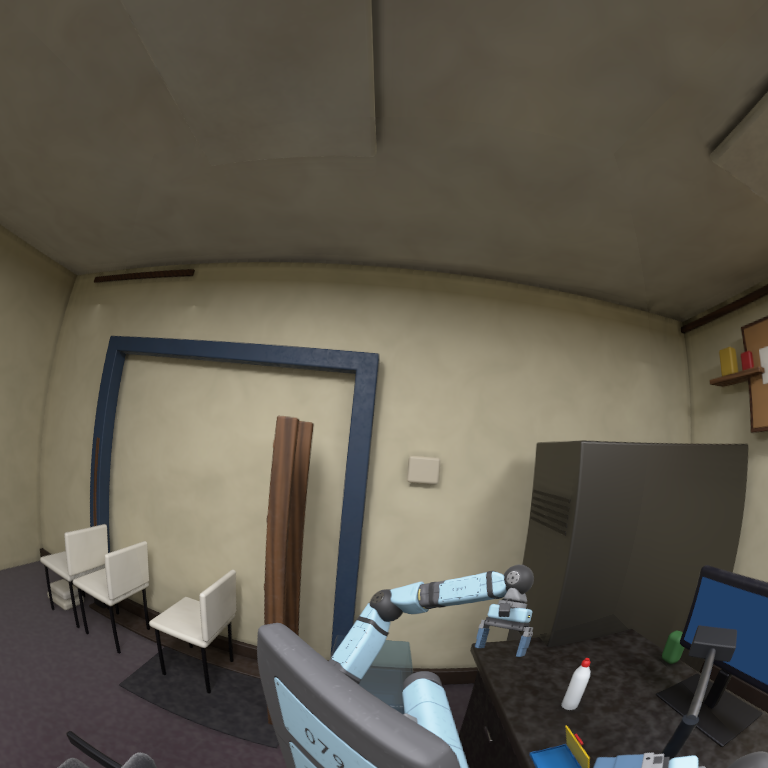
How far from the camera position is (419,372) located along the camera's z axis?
2.193 meters

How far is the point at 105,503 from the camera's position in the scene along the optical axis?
6.438 feet

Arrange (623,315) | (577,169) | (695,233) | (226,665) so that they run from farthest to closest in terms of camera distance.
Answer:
(623,315)
(226,665)
(695,233)
(577,169)

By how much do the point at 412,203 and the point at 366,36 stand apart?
0.987 meters

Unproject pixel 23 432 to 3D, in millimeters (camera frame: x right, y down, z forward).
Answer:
(-3368, 453, 1866)

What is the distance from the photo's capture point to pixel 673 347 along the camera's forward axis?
2.222 m

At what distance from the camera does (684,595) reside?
3.880 feet

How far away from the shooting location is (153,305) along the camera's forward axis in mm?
2307

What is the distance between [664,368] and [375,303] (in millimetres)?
2464

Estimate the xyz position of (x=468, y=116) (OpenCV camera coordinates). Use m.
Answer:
(0.327, -1.037, 1.006)

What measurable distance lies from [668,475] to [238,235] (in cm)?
297.0

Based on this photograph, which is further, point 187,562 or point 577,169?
point 187,562

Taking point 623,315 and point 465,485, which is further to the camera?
point 623,315

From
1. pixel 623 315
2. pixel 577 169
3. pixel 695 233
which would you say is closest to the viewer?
pixel 577 169

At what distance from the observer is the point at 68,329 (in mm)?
2295

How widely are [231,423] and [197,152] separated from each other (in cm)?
167.9

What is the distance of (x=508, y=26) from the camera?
0.578 m

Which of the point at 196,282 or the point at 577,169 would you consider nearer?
the point at 577,169

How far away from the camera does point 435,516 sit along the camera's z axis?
2.030m

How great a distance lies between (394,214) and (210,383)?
1.653 meters

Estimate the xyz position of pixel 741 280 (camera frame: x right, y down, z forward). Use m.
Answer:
(2.581, -0.747, 1.390)

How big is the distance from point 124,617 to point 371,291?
3.272 m

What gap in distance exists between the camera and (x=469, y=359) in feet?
7.239
